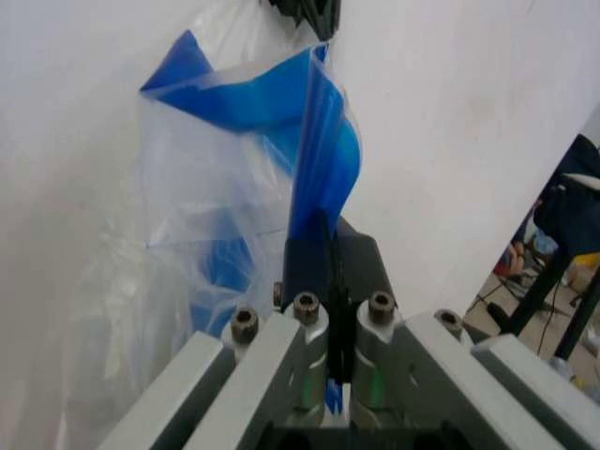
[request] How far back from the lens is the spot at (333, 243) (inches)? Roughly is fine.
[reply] Its depth is about 5 in.
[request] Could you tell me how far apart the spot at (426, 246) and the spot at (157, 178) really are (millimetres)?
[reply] Looks like 371 mm.
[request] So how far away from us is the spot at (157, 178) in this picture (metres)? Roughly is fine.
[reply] I'd estimate 0.26 m.
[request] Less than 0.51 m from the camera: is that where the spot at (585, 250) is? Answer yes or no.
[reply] no
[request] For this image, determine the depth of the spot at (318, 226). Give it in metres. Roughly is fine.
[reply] I'd say 0.13 m.
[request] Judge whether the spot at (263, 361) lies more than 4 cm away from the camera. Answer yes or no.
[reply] yes
